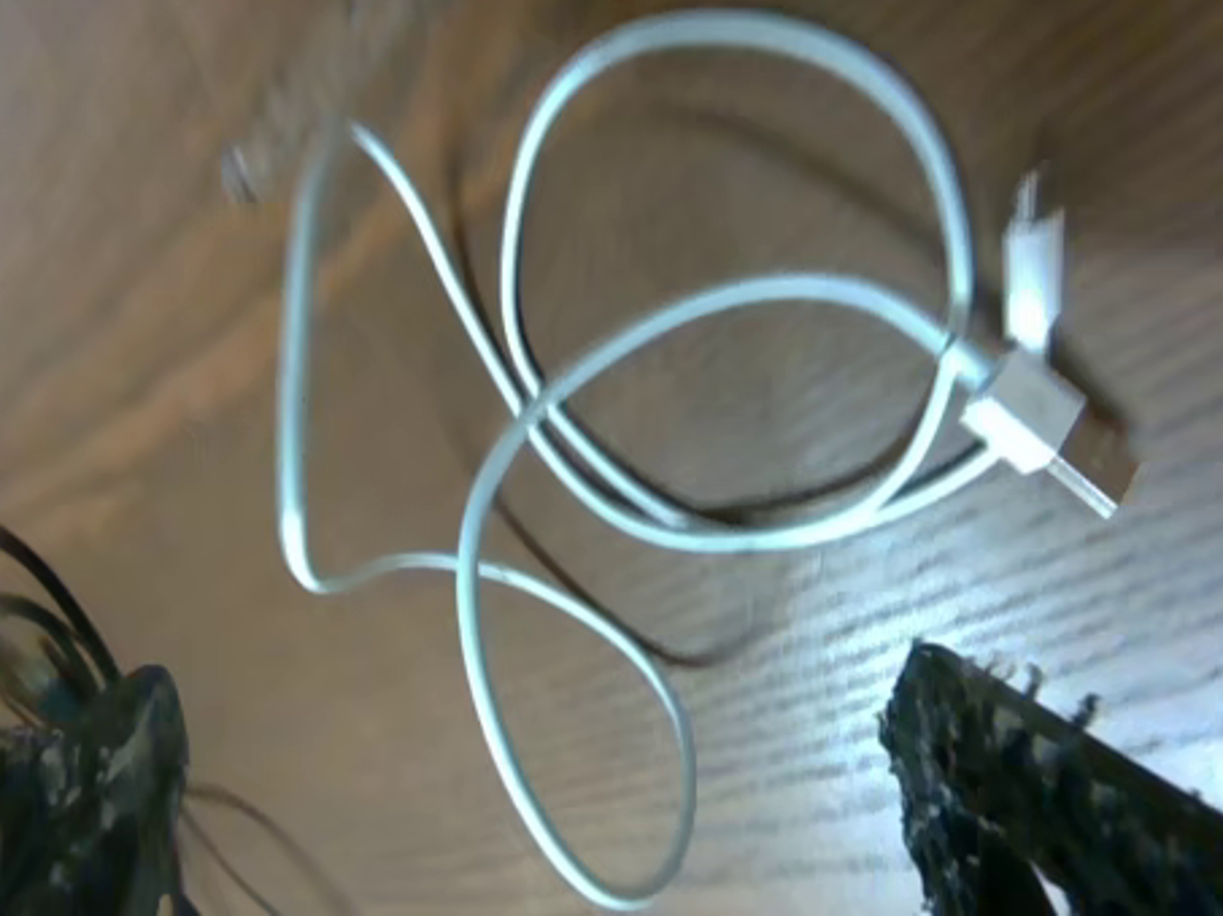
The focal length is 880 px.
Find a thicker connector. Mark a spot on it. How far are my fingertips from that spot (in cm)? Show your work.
Where the fingertips would meet: pixel (514, 748), depth: about 9.5 cm
Thicker connector: pixel (1029, 414), depth: about 13.5 cm
Ahead = object depth - fingertip depth = 13.5 - 9.5 = 4.0 cm
Right of the fingertips: about 8.0 cm
Down from the fingertips: about -3.7 cm
Straight-line distance = sqrt(ahead^2 + right^2 + down^2) = sqrt(4.0^2 + 8.0^2 + (-3.7)^2) = 9.7 cm
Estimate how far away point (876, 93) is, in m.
0.140
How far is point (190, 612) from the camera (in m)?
0.279
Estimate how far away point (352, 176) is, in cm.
19.7
